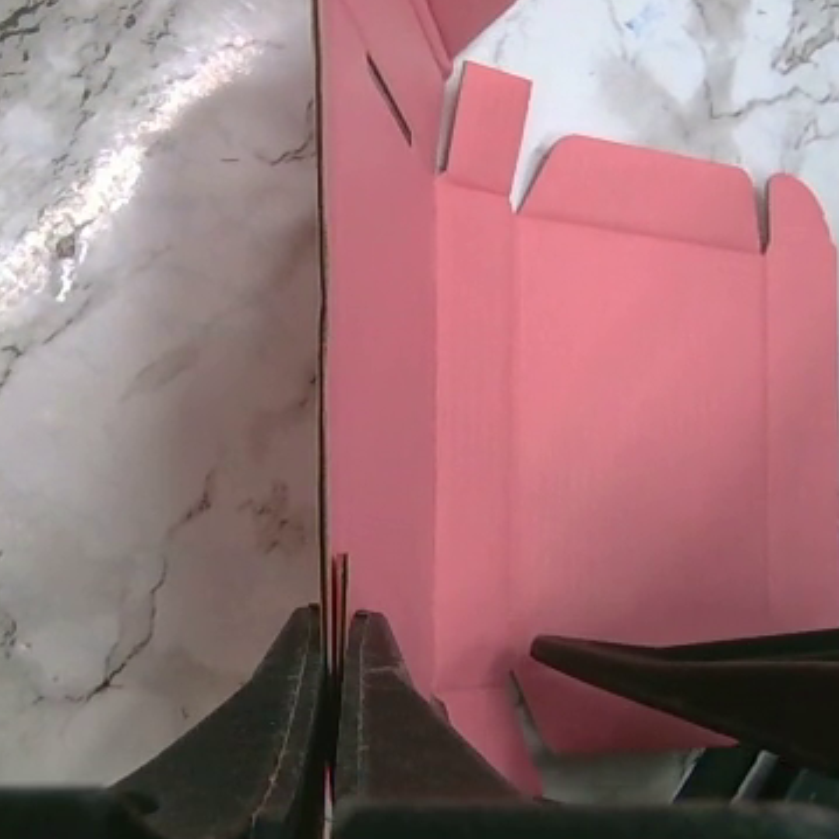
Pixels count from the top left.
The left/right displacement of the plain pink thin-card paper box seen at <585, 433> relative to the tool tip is 60 mm right.
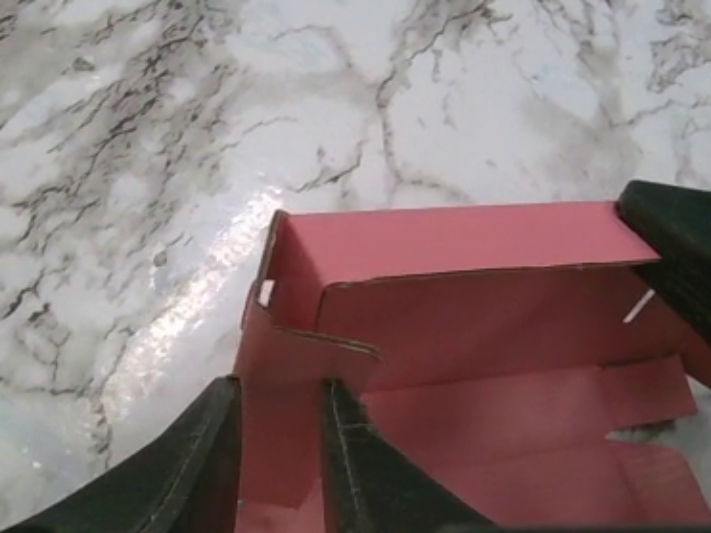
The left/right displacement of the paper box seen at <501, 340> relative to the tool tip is 58 mm right.
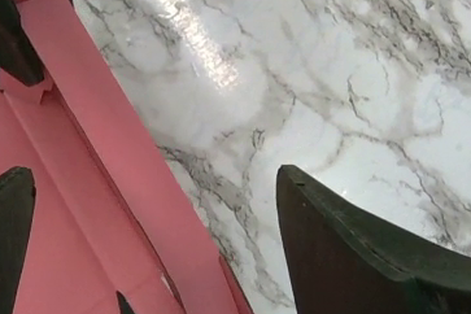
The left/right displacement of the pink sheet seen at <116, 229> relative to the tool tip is 22 mm left.
